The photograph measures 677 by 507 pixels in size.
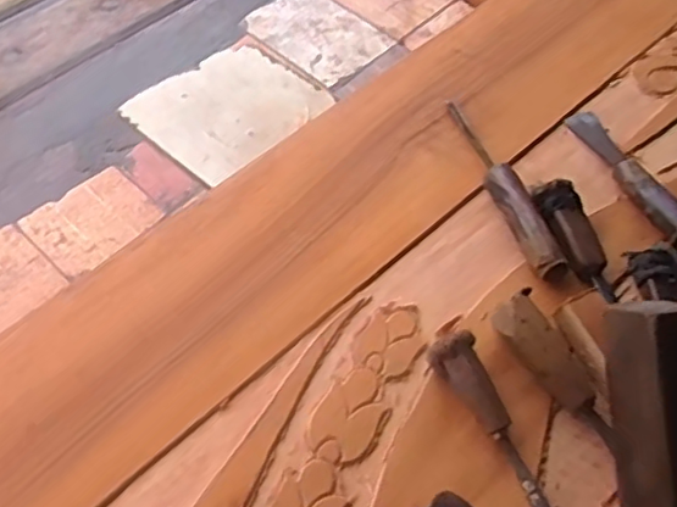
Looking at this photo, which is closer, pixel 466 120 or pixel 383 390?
pixel 383 390

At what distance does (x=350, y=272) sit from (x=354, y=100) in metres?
0.242

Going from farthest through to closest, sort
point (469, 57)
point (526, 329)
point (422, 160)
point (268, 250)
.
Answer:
point (469, 57) > point (422, 160) > point (268, 250) > point (526, 329)

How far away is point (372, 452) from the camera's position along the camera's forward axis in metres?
0.591

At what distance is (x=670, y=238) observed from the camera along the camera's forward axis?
71.1 centimetres

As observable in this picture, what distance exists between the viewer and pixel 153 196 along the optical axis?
182.7cm

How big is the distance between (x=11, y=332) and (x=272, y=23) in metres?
1.815

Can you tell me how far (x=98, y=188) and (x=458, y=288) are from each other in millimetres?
1379

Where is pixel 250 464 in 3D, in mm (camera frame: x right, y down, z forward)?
(-72, 172, 571)

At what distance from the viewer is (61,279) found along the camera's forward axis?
167.7 cm

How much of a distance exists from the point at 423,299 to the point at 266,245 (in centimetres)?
15.8

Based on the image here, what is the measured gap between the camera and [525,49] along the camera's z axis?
2.874ft

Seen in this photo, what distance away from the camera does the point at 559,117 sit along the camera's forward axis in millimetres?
831

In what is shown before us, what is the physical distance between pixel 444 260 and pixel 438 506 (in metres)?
0.367

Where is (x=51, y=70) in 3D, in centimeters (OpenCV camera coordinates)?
(-87.8, -56.4, 211.0)

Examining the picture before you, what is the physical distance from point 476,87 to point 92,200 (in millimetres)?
1258

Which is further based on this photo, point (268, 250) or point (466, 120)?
point (466, 120)

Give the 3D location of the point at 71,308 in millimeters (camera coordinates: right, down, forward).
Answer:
(-242, 50, 622)

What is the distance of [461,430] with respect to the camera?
595 mm

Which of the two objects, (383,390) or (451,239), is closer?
(383,390)

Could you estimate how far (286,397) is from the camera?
609 mm

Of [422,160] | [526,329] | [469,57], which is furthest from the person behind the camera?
[469,57]

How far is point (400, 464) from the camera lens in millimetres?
574
